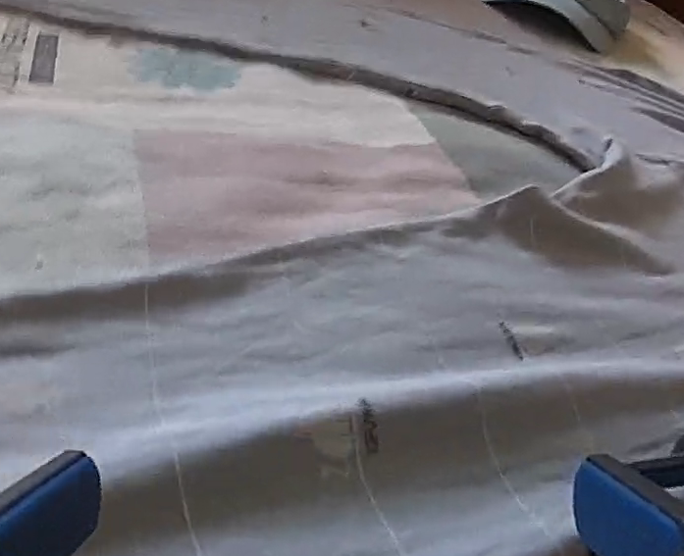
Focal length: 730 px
* **nearer item, the spot at pixel (27, 143) vs the spot at pixel (264, 54):** the spot at pixel (27, 143)
* **the spot at pixel (45, 476)/the spot at pixel (656, 410) farther from lens:** the spot at pixel (656, 410)
* **closer to camera (the spot at pixel (618, 252) vs the spot at pixel (169, 381)):** the spot at pixel (169, 381)
* **distance from camera to the spot at pixel (211, 145):** 13.8 inches
* **range the spot at pixel (169, 381) to the spot at pixel (45, 476):** 4.1 inches
* **dist the spot at pixel (27, 143) to the spot at pixel (211, 145):** 3.5 inches
